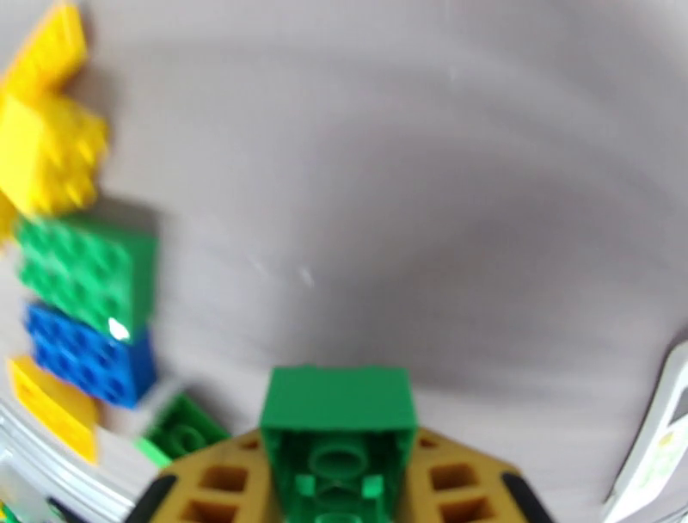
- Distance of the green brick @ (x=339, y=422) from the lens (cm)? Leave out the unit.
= 6.1
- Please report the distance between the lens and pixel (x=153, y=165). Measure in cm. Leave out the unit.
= 10.1
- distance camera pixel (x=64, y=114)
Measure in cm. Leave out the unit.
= 8.0
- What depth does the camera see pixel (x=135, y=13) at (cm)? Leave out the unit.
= 8.6
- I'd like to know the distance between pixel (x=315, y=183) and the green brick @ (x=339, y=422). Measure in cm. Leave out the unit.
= 6.4
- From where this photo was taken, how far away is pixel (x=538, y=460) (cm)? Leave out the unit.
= 12.1
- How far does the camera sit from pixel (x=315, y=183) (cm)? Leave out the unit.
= 9.9
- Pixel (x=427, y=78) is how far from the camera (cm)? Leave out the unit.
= 8.8
